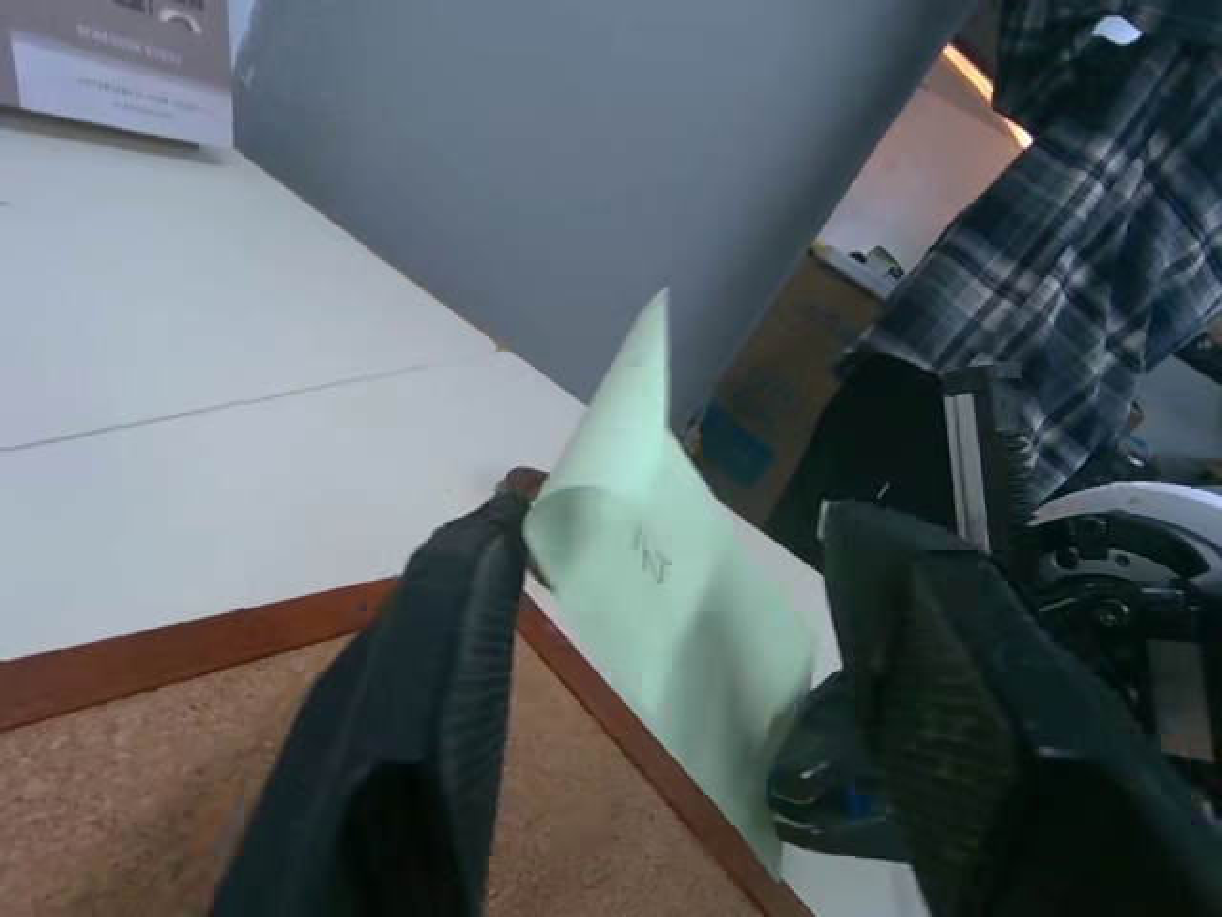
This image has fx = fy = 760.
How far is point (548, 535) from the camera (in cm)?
9.8
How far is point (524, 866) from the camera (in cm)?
21.1
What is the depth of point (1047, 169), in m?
0.821
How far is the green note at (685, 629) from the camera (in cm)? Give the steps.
Actual size ≈ 7.5 cm
Edges: (589, 405), (782, 852)
Size in the image = √((782 - 589)² + (852 - 405)²) = 487 px
Depth = focal length × actual size / size in the image = 760 × 7.5 / 487 = 11.7 cm
